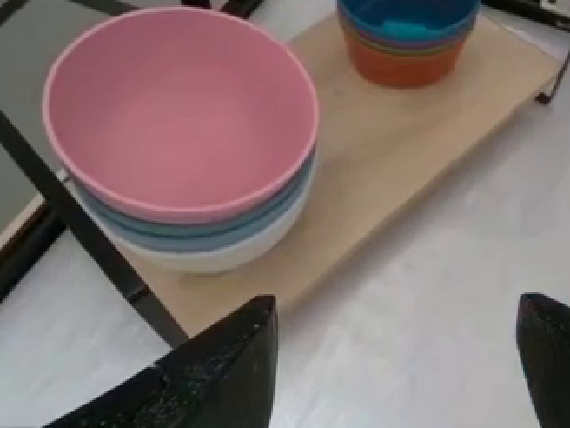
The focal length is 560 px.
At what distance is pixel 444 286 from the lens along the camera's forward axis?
447 millimetres

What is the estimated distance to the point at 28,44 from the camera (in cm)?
180.0

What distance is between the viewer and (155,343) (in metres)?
0.445

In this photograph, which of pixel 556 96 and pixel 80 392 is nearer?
pixel 80 392

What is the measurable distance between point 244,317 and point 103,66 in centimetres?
30.3

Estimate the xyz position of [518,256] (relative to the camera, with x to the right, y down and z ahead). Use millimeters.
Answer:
(197, 36, 455)

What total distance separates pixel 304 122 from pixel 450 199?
20.2 centimetres

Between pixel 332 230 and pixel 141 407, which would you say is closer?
pixel 141 407

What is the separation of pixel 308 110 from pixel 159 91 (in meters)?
0.102

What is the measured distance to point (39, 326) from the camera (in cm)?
46.4

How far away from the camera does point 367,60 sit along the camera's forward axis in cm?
48.3

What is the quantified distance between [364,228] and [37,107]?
1.484m

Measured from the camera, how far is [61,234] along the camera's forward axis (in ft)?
1.676

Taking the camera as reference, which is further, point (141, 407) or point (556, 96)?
point (556, 96)

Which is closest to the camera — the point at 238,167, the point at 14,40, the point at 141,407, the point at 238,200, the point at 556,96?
the point at 141,407

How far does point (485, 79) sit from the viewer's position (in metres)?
0.504

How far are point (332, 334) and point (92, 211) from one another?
0.665ft

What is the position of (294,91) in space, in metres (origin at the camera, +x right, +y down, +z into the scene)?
(0.007, -0.078, 0.360)

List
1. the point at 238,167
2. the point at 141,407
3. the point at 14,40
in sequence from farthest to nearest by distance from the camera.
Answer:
1. the point at 14,40
2. the point at 238,167
3. the point at 141,407

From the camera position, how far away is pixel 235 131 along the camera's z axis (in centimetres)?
37.7

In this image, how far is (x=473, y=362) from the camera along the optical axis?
41.1cm

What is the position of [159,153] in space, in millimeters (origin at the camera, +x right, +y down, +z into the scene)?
(-78, -37, 364)

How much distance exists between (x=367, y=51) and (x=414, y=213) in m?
0.144
